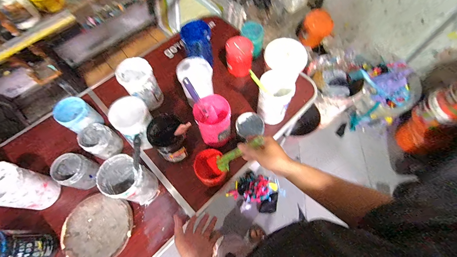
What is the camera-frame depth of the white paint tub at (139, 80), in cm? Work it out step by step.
Edge pixels: (123, 60), (162, 103)
Real size parallel to the image plane ~ 17.9 cm
Size in the image = sqrt((162 - 123)**2 + (103 - 60)**2) = 58 px
Focal length ~ 220 px
Depth = focal length * real size / size in the image = 220 * 17.9 / 58 = 67.9 cm
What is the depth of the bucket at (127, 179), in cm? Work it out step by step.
Edge pixels: (102, 164), (153, 200)
Real size parallel to the image plane ~ 16.0 cm
Size in the image = sqrt((153 - 102)**2 + (200 - 164)**2) = 62 px
Depth = focal length * real size / size in the image = 220 * 16.0 / 62 = 56.8 cm
